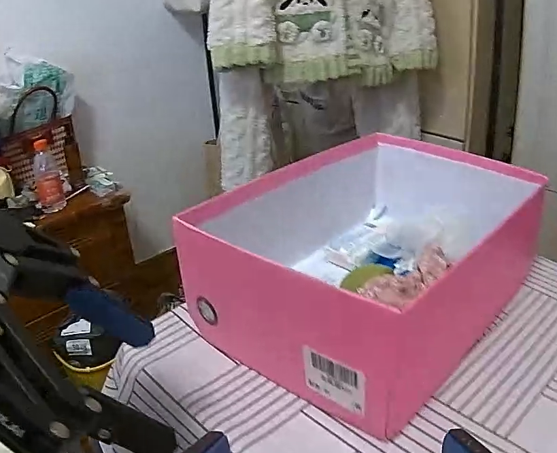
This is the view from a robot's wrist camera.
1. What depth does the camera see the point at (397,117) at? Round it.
134 cm
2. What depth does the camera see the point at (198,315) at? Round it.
41 cm
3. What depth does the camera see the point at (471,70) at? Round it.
123 cm
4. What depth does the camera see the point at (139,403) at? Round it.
37 cm
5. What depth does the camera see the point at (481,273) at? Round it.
34 cm
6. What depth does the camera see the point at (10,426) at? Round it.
15 cm
